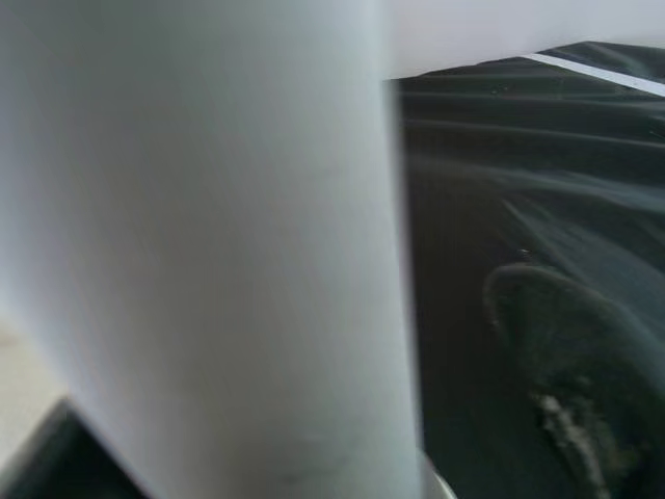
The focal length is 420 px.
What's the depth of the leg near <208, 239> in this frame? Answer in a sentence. From the viewpoint of this photo, the leg near <208, 239> is 5.3 in away.
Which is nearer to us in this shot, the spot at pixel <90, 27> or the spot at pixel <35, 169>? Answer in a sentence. Of the spot at pixel <90, 27> and the spot at pixel <35, 169>, the one in front from the camera's view is the spot at pixel <90, 27>.
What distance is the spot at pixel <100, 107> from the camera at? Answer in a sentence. Looking through the camera, the spot at pixel <100, 107> is about 4.7 in away.
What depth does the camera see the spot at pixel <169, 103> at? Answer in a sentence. The depth of the spot at pixel <169, 103> is 4.3 in.
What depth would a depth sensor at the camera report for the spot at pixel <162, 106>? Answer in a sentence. As far as I can tell, the spot at pixel <162, 106> is 4.6 in from the camera.
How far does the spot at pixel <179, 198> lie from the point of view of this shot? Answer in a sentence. From the lens, the spot at pixel <179, 198> is about 5.1 in away.
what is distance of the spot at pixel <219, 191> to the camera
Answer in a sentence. The z-distance from the camera to the spot at pixel <219, 191> is 5.2 in.
